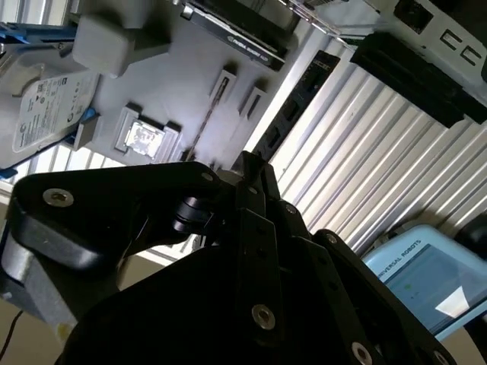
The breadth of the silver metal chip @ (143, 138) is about 3.7 centimetres.
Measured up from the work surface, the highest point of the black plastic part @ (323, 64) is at 19.1 centimetres.
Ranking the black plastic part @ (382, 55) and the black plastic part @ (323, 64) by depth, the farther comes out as the black plastic part @ (382, 55).
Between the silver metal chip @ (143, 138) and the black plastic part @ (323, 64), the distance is 24.6 centimetres.
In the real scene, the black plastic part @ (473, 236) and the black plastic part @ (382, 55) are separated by 38.2 centimetres, point to point.
